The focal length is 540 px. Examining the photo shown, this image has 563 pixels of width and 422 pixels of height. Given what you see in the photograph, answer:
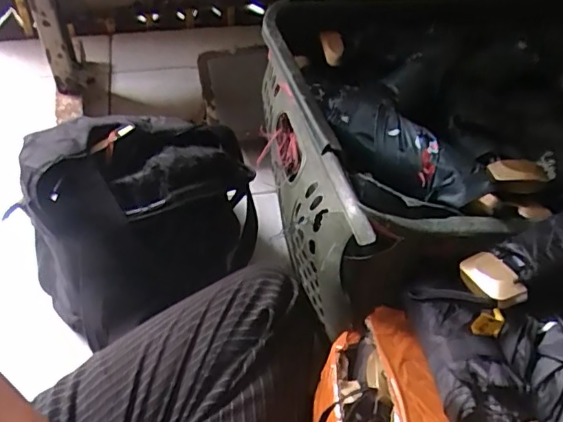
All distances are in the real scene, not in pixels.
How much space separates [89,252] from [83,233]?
0.024m

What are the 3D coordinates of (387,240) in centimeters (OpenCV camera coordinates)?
(8.7, 2.5, 45.1)

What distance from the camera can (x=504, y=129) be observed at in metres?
0.617

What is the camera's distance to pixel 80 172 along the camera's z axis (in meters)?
0.599

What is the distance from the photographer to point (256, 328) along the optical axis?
537mm

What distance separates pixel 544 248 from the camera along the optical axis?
1.253 ft

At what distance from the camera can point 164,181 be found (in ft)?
1.970

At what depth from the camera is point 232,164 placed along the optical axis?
655mm

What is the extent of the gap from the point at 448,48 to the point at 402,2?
10.8 cm

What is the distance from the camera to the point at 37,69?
42.80 inches

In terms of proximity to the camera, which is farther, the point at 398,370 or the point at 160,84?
the point at 160,84

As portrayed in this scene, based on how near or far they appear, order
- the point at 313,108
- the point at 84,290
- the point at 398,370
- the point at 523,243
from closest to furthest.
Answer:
the point at 523,243, the point at 398,370, the point at 313,108, the point at 84,290

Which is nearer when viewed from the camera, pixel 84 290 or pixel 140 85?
pixel 84 290

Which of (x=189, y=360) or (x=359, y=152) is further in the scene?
(x=189, y=360)

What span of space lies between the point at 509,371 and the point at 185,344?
0.298 metres

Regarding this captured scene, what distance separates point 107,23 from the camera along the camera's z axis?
113.0 centimetres

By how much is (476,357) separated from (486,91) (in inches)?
14.00

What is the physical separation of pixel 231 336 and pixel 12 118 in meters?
0.898

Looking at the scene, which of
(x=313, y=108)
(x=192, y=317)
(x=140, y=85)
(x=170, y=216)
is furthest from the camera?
(x=140, y=85)

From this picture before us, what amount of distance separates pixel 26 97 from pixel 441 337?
3.362ft

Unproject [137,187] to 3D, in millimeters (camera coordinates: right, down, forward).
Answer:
(-162, -27, 606)

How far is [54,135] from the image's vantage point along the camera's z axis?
62.2 centimetres

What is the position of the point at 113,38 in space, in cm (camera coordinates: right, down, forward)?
(-35.4, -36.3, 113.3)
